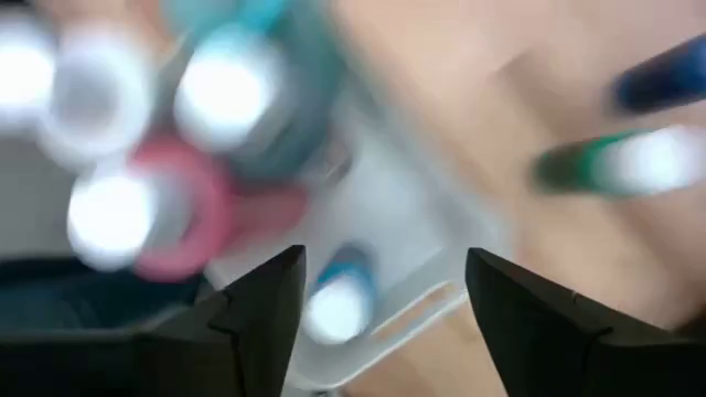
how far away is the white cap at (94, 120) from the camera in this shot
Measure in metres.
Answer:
0.13 metres.
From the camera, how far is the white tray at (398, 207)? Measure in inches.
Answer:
10 inches.
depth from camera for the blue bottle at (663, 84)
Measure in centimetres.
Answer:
20 centimetres.
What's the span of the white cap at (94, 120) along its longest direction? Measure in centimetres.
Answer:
5 centimetres.
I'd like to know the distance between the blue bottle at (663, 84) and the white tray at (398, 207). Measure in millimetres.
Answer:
171 millimetres.
